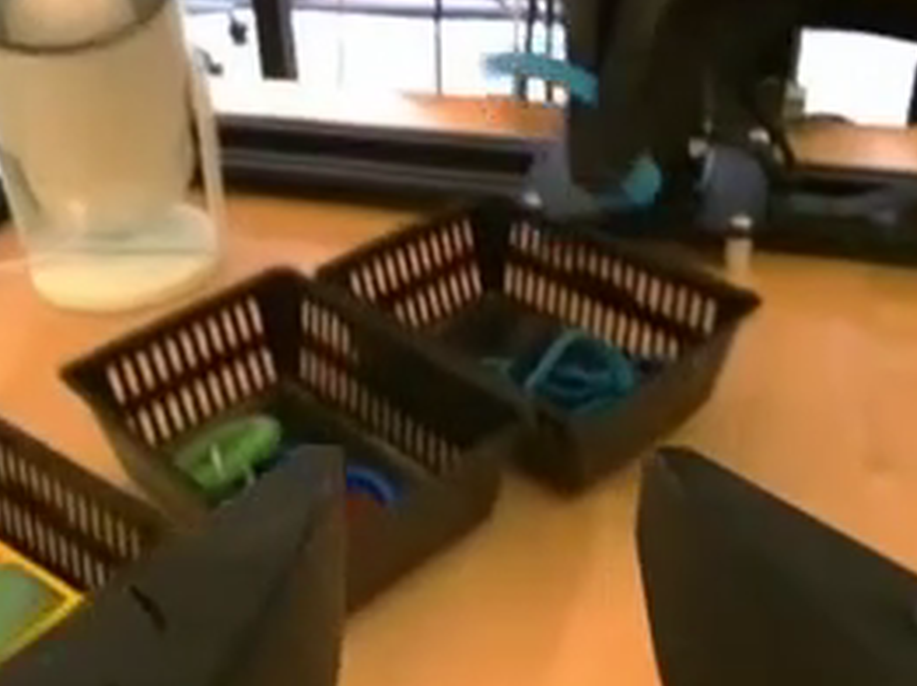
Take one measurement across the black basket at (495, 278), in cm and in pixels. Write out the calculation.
Physical size: about 15.9 cm
Edges: (364, 245), (690, 408)
Apparent size = sqrt((690 - 364)^2 + (408 - 245)^2) = 364 px
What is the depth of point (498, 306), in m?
0.55
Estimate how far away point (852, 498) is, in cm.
42.8
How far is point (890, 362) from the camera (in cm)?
50.0
